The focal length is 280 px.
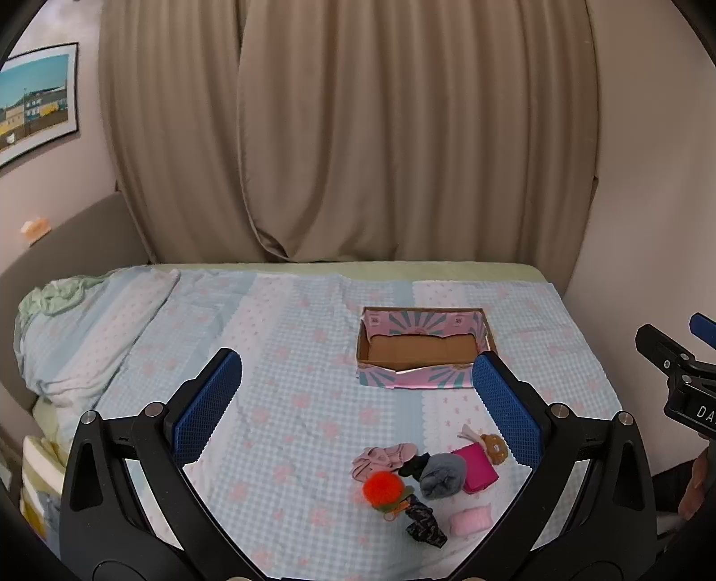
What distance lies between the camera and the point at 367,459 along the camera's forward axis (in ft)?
1.500

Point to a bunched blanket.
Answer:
[75,330]

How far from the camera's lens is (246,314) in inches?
32.45

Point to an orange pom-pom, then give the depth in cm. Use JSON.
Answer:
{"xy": [383, 488], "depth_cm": 36.7}

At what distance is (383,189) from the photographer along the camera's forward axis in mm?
931

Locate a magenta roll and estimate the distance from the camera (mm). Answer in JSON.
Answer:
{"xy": [479, 467], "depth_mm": 385}

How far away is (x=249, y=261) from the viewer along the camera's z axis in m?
1.104

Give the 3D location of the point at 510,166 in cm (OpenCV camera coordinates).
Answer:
(55.2, -39.9, 82.9)

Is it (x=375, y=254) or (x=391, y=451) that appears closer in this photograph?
(x=391, y=451)

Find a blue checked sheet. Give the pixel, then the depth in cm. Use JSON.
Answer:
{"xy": [291, 380], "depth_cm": 62.5}

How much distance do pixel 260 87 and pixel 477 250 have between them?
993 mm

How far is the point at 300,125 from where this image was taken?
0.777m

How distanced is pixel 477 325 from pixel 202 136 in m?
1.116

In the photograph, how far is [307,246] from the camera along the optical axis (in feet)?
3.402

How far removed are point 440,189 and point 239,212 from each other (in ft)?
2.499

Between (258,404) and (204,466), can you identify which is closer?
(204,466)

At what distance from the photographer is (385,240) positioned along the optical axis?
3.423ft

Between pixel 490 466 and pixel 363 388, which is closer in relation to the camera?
pixel 490 466

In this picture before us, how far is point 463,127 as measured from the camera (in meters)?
0.774

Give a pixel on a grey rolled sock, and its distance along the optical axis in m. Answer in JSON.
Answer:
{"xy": [442, 475], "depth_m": 0.375}

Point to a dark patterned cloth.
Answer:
(425, 523)

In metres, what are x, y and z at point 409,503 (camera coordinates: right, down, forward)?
(0.090, 0.400, 0.356)

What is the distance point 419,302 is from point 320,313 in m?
0.304
